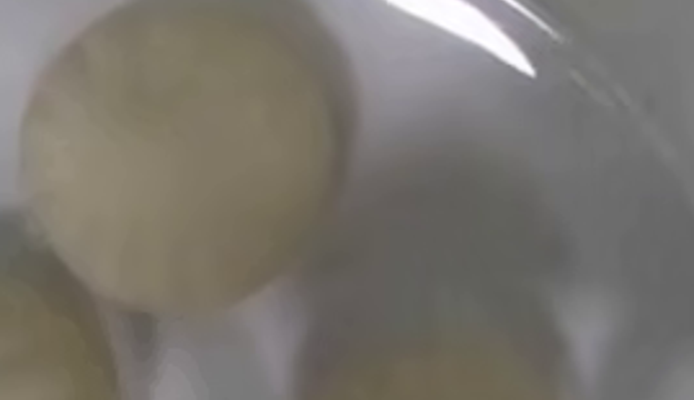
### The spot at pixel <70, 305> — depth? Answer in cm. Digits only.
22.8

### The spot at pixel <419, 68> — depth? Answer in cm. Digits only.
23.4

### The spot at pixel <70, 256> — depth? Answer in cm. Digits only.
22.5

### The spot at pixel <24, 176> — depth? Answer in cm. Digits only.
22.9

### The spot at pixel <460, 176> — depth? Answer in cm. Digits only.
23.9

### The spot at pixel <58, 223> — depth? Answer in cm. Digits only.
22.4

